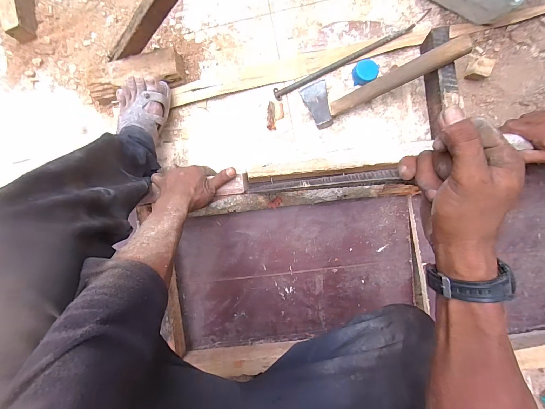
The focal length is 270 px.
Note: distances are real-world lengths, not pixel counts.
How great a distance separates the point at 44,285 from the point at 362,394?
0.35 m

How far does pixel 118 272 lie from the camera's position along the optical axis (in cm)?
25.7

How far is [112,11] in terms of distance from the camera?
2.327ft

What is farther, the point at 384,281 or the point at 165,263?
the point at 384,281

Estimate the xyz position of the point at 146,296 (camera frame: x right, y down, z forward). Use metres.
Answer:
(-0.122, 0.089, 0.264)

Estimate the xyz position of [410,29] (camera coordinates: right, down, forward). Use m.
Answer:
(0.323, -0.410, 0.636)

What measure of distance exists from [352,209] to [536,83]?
53.5cm

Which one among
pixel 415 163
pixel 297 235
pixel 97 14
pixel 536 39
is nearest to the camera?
pixel 415 163

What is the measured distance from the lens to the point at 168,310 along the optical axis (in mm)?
560

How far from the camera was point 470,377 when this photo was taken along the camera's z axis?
0.766 ft

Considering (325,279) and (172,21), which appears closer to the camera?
(325,279)

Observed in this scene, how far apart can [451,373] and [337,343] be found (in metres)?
0.18

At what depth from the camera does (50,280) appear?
0.22 metres

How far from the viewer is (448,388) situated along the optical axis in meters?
0.24

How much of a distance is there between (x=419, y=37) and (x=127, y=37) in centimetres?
66.3

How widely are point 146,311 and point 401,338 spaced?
32.4 cm

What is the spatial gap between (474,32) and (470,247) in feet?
2.20

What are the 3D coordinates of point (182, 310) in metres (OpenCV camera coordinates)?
(-0.199, 0.236, 0.601)

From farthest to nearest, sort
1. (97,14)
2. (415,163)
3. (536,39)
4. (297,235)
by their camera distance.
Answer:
(97,14) > (536,39) > (297,235) > (415,163)

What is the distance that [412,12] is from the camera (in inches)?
25.44

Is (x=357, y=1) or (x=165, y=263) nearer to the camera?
(x=165, y=263)

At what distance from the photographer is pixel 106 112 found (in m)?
0.69

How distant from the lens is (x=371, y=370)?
34.1cm
